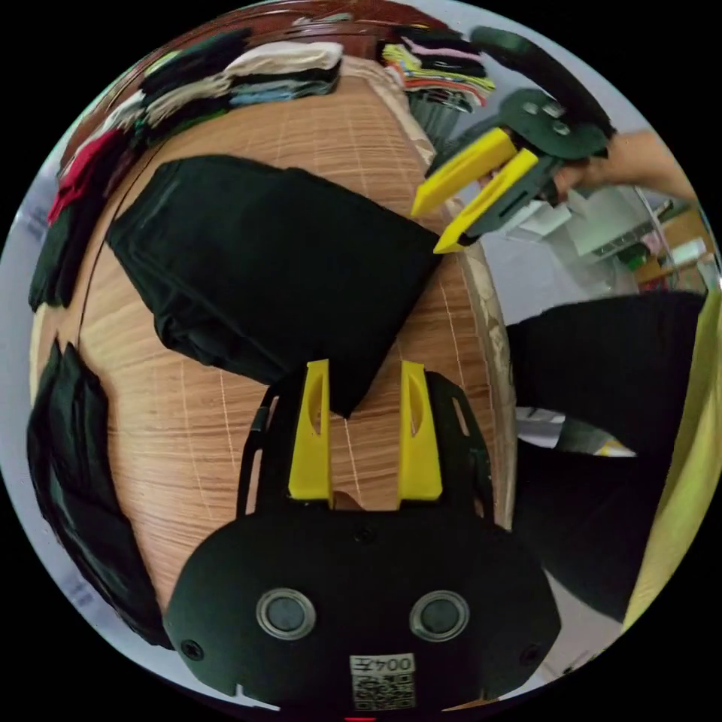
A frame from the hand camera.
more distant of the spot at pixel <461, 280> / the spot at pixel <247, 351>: spot at pixel <461, 280>
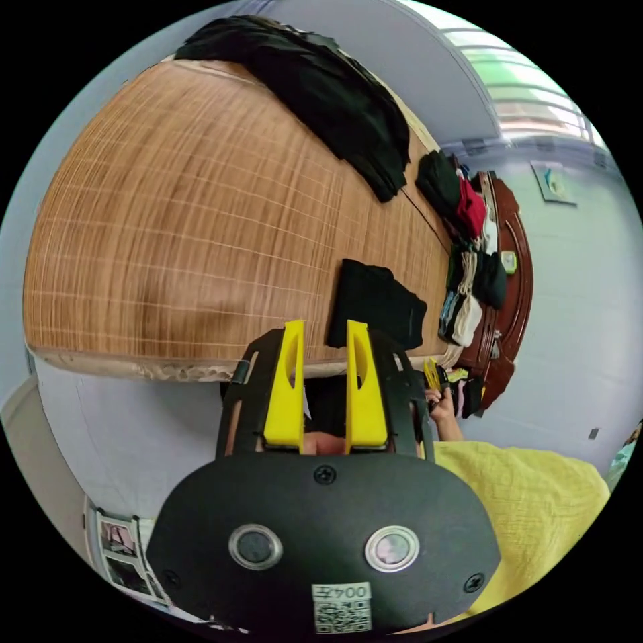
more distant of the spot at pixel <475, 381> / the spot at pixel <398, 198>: spot at pixel <475, 381>
